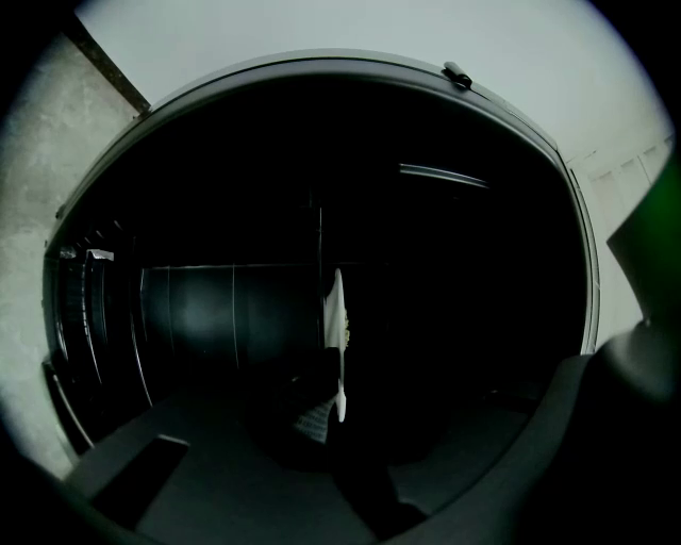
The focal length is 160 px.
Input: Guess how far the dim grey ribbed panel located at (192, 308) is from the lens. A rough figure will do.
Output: around 322 mm
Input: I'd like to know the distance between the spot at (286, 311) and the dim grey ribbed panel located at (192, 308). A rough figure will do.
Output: around 269 mm
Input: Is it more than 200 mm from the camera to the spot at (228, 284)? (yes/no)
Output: yes
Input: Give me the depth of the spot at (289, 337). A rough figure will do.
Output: around 324 mm
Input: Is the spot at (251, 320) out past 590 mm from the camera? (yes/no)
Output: no
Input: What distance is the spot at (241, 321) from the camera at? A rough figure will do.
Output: around 324 mm
